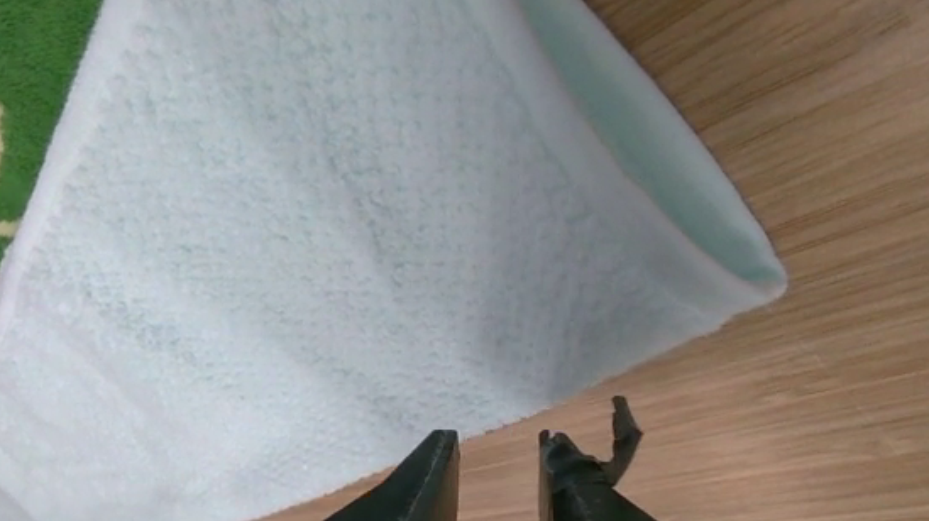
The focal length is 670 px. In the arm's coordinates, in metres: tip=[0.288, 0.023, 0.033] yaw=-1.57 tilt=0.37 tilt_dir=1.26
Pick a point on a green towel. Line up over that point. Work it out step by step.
Green towel: pixel (29, 5)
Spot straight below the gripper: (530, 372)
Offset right in the image ≈ -0.110 m
Offset up in the image ≈ 0.075 m
Image right, in the arm's axes = (cos(yaw), sin(yaw)) = (cos(-1.57), sin(-1.57)) = (0.001, -1.000)
Image up, in the arm's axes = (-sin(yaw), cos(yaw)) = (1.000, 0.001)
Move = offset right × image right + offset up × image up = -0.110 × (0.001, -1.000) + 0.075 × (1.000, 0.001) = (0.075, 0.110) m
Goal = tip + move = (0.288, 0.023) + (0.075, 0.110) = (0.363, 0.133) m
Length of the move = √(0.075² + 0.110²) = 0.133 m
Lined up already (within 0.02 m)? 0.133 ≥ 0.02, so no
